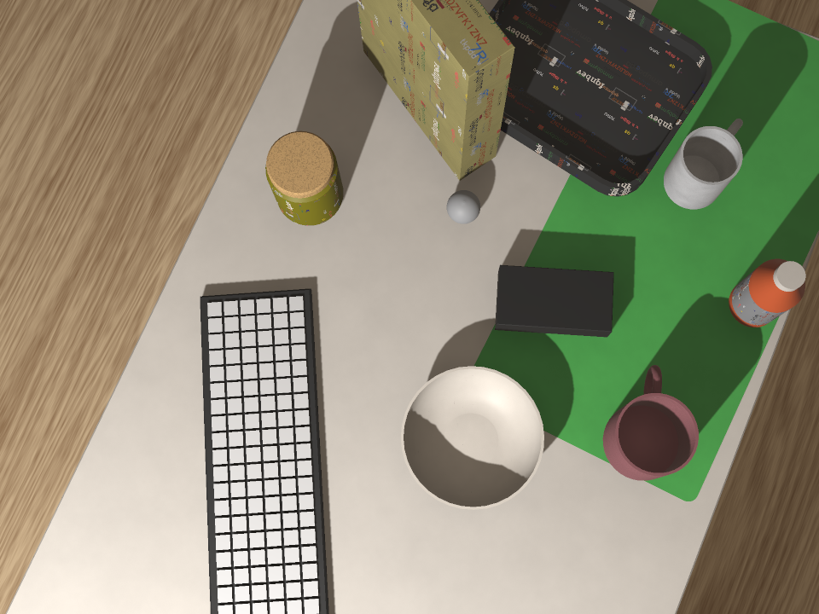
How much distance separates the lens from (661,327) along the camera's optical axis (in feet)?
4.464

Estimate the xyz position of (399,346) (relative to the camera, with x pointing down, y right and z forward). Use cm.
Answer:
(4.6, -1.1, 136.1)

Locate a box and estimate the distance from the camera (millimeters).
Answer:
(444,72), 1158 millimeters

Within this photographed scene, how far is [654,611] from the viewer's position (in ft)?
4.255

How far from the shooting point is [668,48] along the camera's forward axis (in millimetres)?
1427

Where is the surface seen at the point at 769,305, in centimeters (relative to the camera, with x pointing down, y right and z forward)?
(-0.1, 38.7, 125.8)

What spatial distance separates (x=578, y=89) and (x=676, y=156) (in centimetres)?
16.5

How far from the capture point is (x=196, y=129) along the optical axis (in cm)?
224.1

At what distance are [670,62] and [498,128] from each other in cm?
26.6

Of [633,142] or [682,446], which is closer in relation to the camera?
[682,446]

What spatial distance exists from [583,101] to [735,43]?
7.97 inches

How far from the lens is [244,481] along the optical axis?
51.91 inches

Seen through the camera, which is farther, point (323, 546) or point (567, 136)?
point (567, 136)

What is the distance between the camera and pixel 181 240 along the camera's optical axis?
2.197 metres

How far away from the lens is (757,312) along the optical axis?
1294 millimetres

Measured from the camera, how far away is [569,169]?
1.387m

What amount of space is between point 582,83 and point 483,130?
210mm

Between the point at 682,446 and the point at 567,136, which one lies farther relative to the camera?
the point at 567,136
